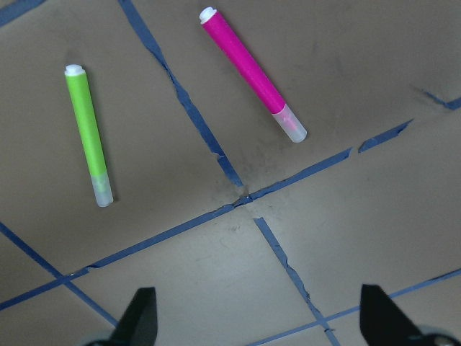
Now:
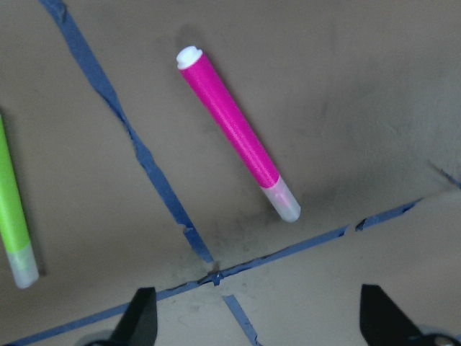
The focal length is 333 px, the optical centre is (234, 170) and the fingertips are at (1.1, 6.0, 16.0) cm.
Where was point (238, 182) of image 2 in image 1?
[254, 113]
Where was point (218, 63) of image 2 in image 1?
[230, 19]
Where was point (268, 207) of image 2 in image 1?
[281, 133]
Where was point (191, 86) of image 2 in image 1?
[211, 36]
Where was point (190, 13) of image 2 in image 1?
out of view
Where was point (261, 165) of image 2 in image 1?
[269, 94]
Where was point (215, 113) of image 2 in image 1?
[229, 55]
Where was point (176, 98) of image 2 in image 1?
[202, 48]
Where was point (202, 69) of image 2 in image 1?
[217, 22]
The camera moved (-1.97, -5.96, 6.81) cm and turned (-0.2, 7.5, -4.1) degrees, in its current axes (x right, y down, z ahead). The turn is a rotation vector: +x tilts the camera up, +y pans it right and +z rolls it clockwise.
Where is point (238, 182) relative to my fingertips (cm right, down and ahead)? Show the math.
Match in image 1: (254, 113)
Lens distortion: small
With the camera's turn undone = (254, 113) rotated by (0.2, -7.5, 4.1) degrees = (214, 112)
Parallax in y = 112 − 182 = -70 px
Pixels from centre = 112 − 170 = -58 px
Depth = (focal length × move down − pixels from centre × move ahead) ÷ parallax = (333 × (-5.96) − (-58) × 6.81) ÷ (-70) = (-1984.68 − (-394.98)) ÷ (-70) = -1589.7 ÷ (-70) = 22.7 cm
Right of the camera = (x − centre x) × depth ÷ focal length = (238 − 234) × 22.7 ÷ 333 = 0.3 cm
Down from the camera = (y − centre y) × depth ÷ focal length = (182 − 170) × 22.7 ÷ 333 = 0.8 cm
Offset = (right, down, depth) − fingertips = (0.3, 0.8, 22.7) − (1.1, 6.0, 16.0) = (-0.8, -5.2, 6.7) cm
Would the fingertips close on that exact spot? no
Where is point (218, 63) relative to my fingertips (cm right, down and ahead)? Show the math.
Match in image 1: (230, 19)
Lens distortion: small
With the camera's turn undone = (230, 19) rotated by (0.2, -7.5, 4.1) degrees = (197, 15)
Parallax in y = 15 − 63 = -48 px
Pixels from centre = 15 − 170 = -155 px
Depth = (focal length × move down − pixels from centre × move ahead) ÷ parallax = (333 × (-5.96) − (-155) × 6.81) ÷ (-48) = (-1984.68 − (-1055.55)) ÷ (-48) = -929.13 ÷ (-48) = 19.4 cm
Right of the camera = (x − centre x) × depth ÷ focal length = (218 − 234) × 19.4 ÷ 333 = -0.9 cm
Down from the camera = (y − centre y) × depth ÷ focal length = (63 − 170) × 19.4 ÷ 333 = -6.2 cm
Offset = (right, down, depth) − fingertips = (-0.9, -6.2, 19.4) − (1.1, 6.0, 16.0) = (-2.0, -12.2, 3.4) cm
Would the fingertips close on that exact spot? no
